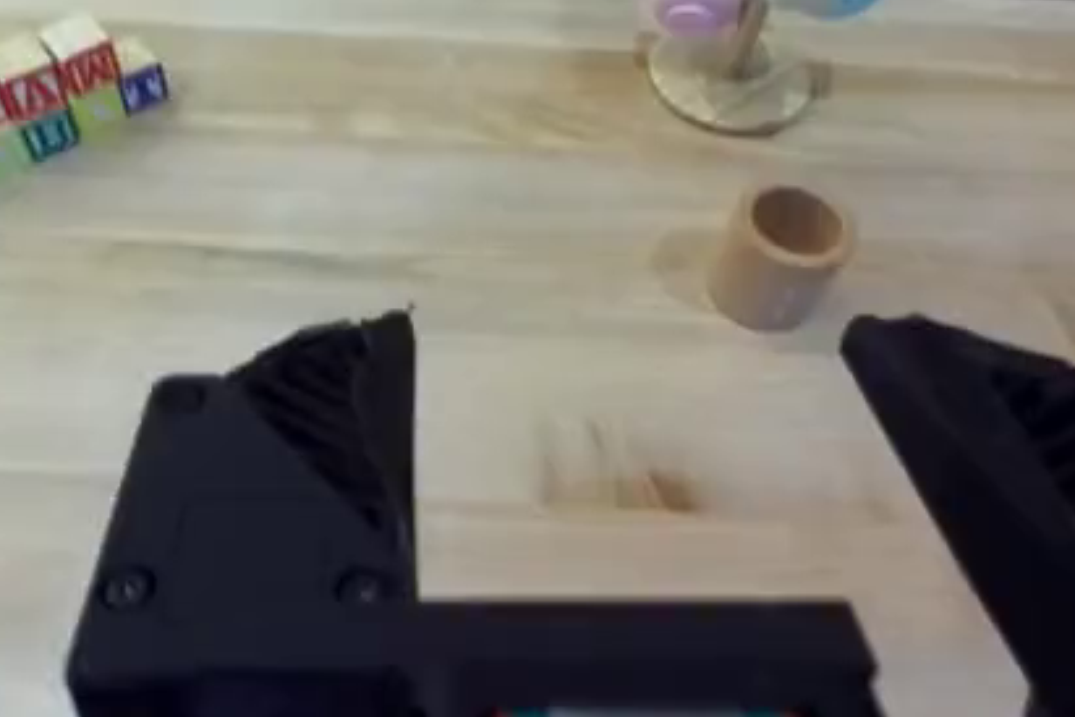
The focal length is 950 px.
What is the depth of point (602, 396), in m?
0.47
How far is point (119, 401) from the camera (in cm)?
46.1
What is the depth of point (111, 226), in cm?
52.5
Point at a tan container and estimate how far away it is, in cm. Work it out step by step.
Location: (785, 247)
Opposite edges: (746, 326), (812, 193)
Size in pixels = sqrt((812 - 746)^2 + (326 - 193)^2) = 148 px
True size: about 7.5 cm
Depth = focal length * true size / size in pixels = 950 * 7.5 / 148 = 48.1 cm
